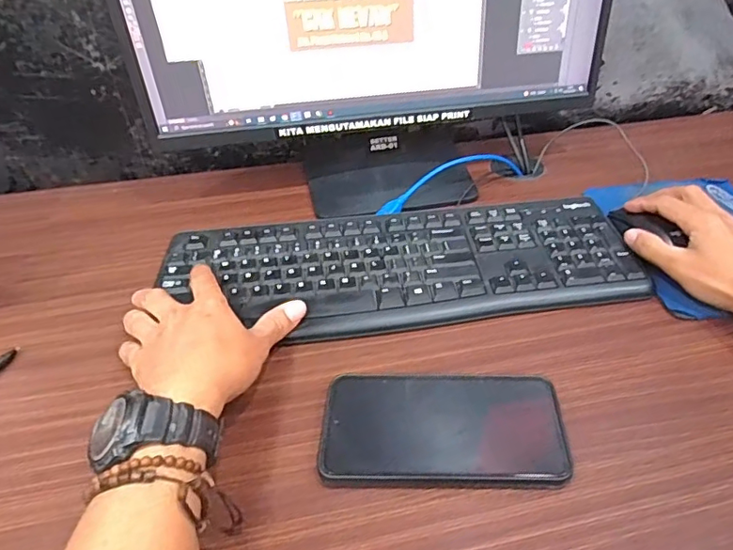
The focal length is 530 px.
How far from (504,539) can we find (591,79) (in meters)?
0.496

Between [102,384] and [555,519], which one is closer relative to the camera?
[555,519]

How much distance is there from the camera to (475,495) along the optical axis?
34.1cm

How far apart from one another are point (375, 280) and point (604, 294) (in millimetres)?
201

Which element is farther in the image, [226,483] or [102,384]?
[102,384]

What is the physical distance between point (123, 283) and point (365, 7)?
0.363 metres

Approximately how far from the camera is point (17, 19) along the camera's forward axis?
1.876 ft

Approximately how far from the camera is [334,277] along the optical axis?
0.477 metres

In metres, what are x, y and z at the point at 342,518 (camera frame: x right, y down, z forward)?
(-0.013, 0.146, 0.338)

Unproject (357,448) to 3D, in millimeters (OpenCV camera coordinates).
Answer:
(-4, 114, 364)

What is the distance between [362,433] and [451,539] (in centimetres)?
8.5

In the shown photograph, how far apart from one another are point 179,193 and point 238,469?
15.24 inches

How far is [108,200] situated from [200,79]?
0.661ft

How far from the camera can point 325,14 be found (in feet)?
1.649

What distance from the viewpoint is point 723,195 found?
0.565 metres

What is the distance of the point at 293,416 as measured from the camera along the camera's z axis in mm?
399

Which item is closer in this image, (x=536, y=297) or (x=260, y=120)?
(x=536, y=297)

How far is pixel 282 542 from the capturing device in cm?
33.1

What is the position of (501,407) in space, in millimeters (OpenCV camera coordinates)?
(94, 90, 366)

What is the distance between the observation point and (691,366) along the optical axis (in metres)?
0.401

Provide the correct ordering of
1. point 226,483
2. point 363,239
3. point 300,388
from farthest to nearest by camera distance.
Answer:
point 363,239 → point 300,388 → point 226,483

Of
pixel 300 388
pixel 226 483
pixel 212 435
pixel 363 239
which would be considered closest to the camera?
pixel 212 435

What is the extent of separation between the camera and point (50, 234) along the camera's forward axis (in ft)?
1.927
